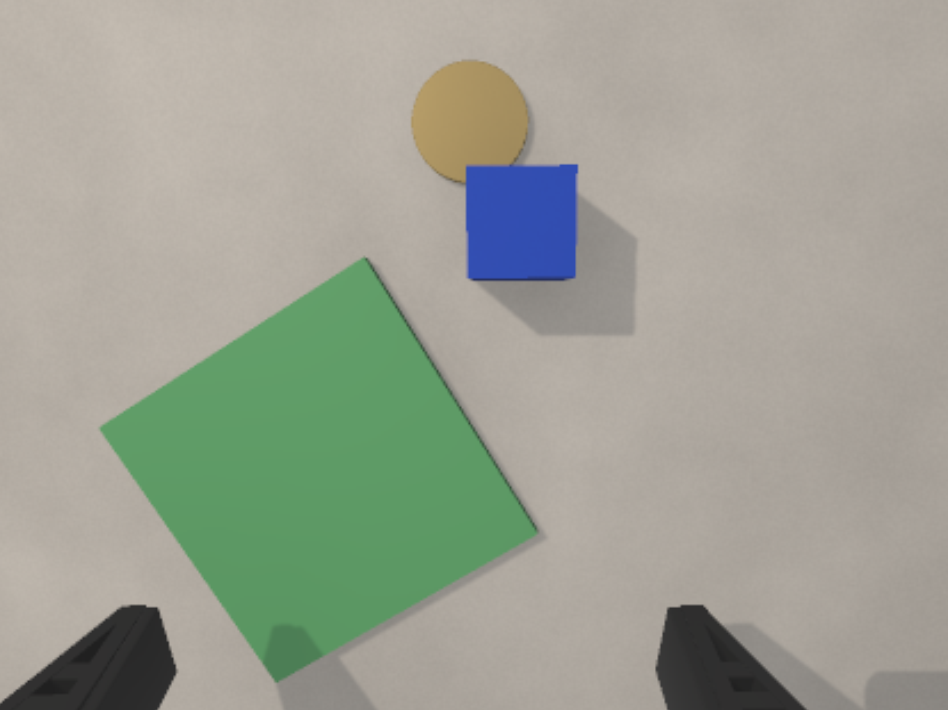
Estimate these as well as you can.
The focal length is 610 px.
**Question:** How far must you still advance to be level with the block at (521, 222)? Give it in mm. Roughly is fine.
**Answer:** 27 mm

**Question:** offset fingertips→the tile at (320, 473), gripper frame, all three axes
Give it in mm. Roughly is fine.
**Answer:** left by 22 mm, up by 17 mm, forward by 28 mm

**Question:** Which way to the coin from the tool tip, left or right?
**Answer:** right

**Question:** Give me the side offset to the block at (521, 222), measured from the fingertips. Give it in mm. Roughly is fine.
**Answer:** right by 20 mm

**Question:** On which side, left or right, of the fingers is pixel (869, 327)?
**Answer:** right

